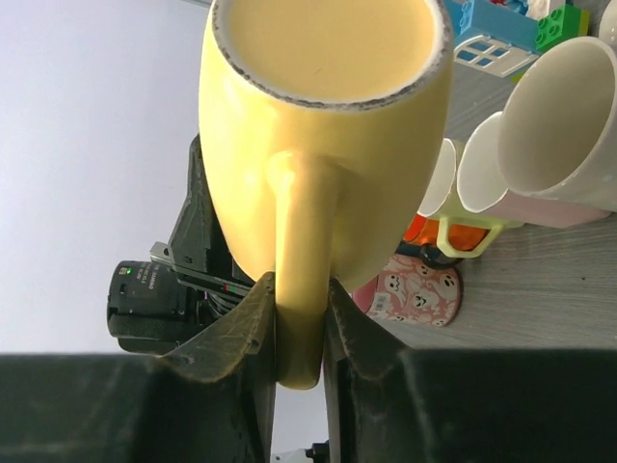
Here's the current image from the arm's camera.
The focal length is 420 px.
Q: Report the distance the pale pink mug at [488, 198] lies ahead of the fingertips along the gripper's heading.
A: About 0.158 m.
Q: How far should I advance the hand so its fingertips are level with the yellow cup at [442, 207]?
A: 0.192 m more.
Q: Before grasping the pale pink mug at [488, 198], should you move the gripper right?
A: Yes
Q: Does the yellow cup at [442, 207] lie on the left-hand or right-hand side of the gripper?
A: It's right for the yellow cup at [442, 207].
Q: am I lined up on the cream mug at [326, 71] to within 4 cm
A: No
